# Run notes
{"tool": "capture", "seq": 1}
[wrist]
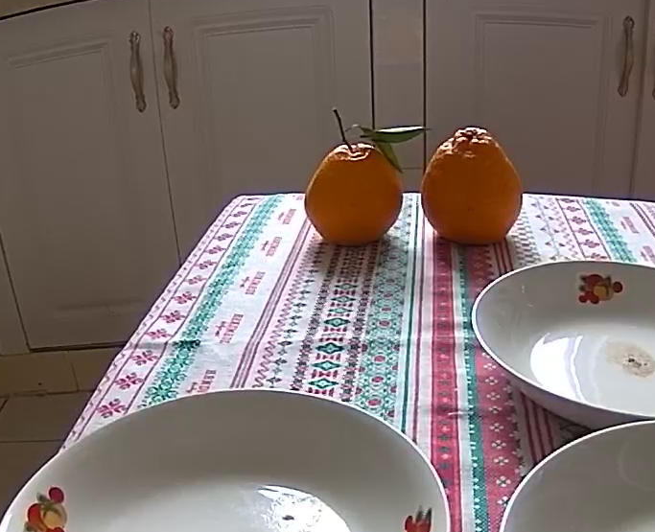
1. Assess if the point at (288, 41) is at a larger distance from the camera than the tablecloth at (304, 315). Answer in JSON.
{"result": true}
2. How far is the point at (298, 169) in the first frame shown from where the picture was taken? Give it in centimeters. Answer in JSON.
{"result_cm": 125.2}
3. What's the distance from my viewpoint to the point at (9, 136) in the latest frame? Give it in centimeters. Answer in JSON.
{"result_cm": 124.2}
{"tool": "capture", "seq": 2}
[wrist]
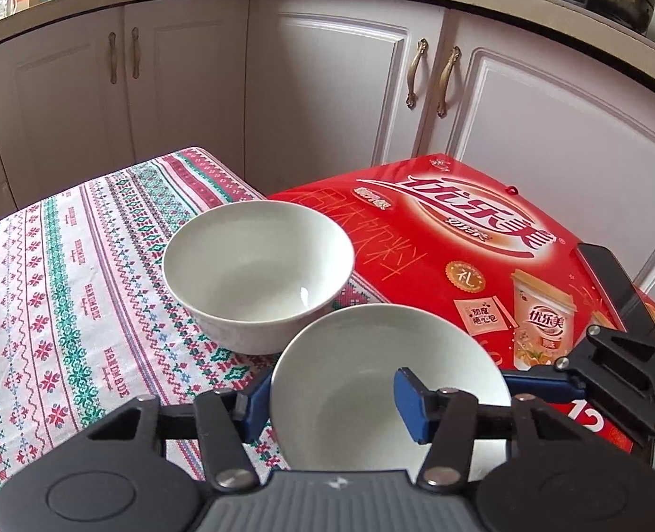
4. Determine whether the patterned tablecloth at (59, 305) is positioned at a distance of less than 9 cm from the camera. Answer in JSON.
{"result": false}
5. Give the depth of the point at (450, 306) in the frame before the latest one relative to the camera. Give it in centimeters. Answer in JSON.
{"result_cm": 47.4}
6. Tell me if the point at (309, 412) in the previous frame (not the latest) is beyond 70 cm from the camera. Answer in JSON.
{"result": false}
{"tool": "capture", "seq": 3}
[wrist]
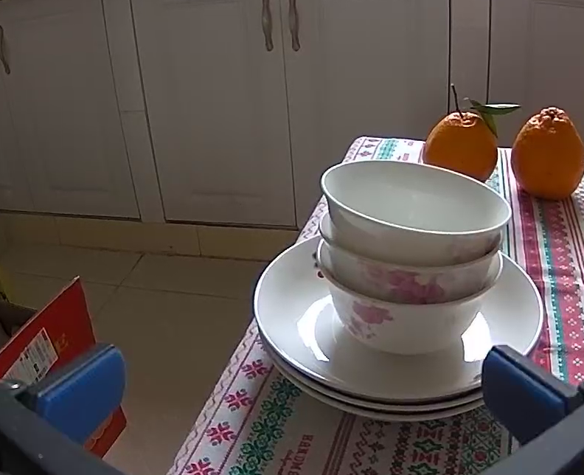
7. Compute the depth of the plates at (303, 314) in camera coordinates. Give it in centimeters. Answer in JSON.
{"result_cm": 35.8}
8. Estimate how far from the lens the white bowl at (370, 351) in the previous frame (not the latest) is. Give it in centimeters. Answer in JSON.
{"result_cm": 16.9}
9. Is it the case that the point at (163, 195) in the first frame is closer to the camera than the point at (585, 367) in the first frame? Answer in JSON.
{"result": false}
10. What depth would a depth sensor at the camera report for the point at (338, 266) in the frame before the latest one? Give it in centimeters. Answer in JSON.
{"result_cm": 20.9}
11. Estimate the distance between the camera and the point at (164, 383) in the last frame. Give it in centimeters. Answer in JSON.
{"result_cm": 113.0}
